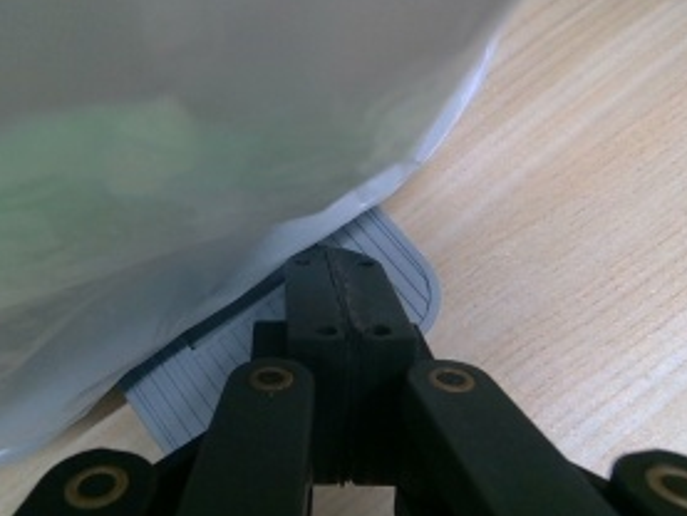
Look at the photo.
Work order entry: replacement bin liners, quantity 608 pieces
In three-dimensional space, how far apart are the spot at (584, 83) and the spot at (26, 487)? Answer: They're about 17.2 centimetres apart.
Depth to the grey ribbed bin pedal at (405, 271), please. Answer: It's roughly 12.8 centimetres from the lens.
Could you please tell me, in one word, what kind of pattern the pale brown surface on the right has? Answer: Woodgrain
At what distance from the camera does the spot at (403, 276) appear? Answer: 12.8 centimetres or so.
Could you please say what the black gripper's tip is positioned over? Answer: The black gripper's tip is over a grey, ribbed, rounded piece that sticks out from under the whitish plastic.
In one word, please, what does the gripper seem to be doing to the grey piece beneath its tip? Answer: Pressing
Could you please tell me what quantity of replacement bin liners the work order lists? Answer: The work order lists 608 pieces.
